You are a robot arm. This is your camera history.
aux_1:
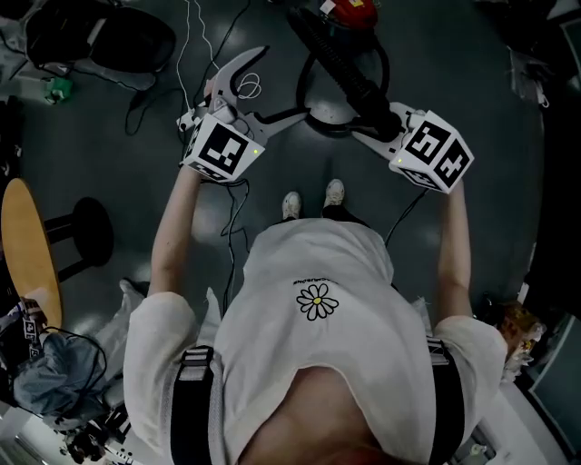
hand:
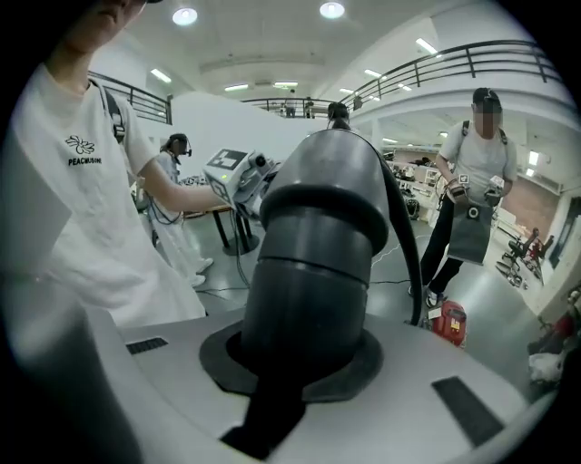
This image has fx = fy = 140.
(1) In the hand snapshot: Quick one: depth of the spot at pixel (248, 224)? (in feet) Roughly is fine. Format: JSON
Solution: {"answer_ft": 7}
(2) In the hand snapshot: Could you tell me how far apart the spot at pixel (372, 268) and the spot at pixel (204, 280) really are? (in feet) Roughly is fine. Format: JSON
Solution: {"answer_ft": 7}
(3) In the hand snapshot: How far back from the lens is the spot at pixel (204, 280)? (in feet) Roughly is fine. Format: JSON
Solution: {"answer_ft": 5}
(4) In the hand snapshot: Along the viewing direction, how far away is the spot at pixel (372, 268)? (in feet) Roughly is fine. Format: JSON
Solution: {"answer_ft": 5}
